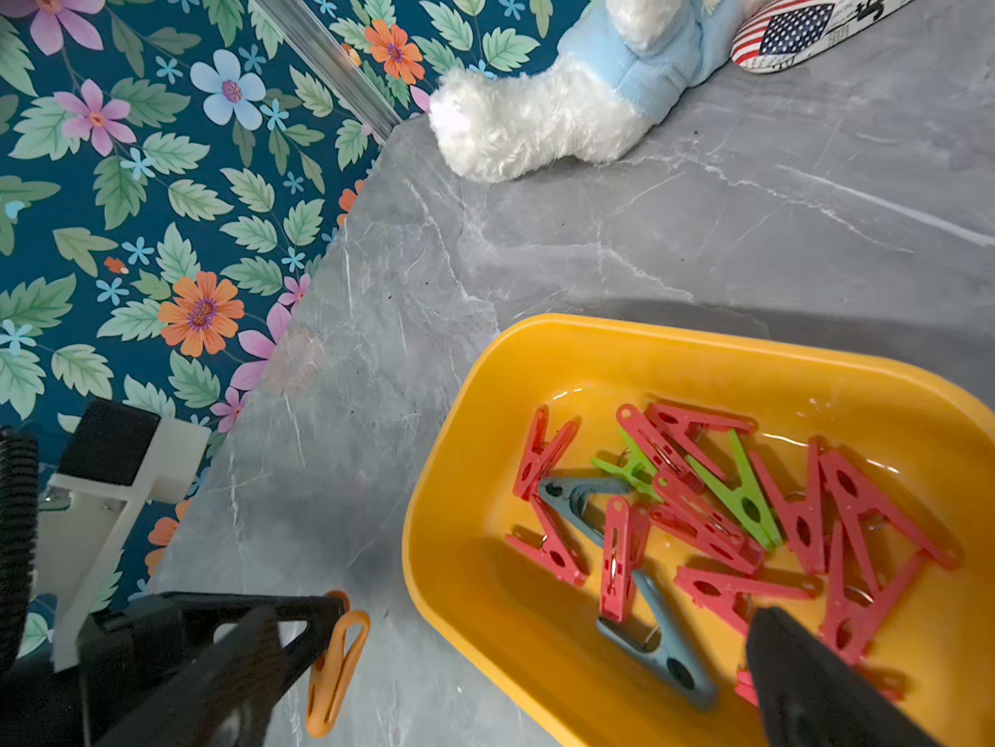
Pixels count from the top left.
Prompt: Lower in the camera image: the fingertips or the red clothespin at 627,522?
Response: the fingertips

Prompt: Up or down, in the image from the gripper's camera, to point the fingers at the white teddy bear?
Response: up

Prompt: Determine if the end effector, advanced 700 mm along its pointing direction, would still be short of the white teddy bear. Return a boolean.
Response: false

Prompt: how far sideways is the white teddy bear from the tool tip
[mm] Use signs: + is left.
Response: -89

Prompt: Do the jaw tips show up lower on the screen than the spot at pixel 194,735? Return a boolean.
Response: false

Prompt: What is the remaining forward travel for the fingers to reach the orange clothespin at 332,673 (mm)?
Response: 74

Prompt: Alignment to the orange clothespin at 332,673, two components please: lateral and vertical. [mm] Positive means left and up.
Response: +79, -131

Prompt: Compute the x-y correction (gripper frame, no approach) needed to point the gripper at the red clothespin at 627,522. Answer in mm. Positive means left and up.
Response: -61, -86

